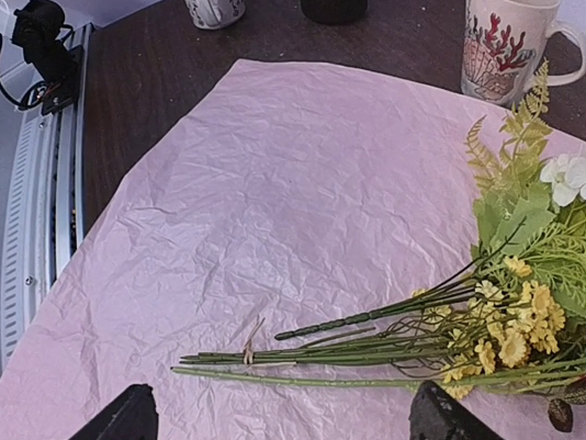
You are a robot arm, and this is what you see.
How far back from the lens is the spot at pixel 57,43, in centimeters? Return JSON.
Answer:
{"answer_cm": 47.0}
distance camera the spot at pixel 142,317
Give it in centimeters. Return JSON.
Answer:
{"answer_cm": 28.8}
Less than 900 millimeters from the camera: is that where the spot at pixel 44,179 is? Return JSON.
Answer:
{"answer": true}
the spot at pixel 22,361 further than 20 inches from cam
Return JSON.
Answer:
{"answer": false}
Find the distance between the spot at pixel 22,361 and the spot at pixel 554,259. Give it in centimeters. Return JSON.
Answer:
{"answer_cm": 45.2}
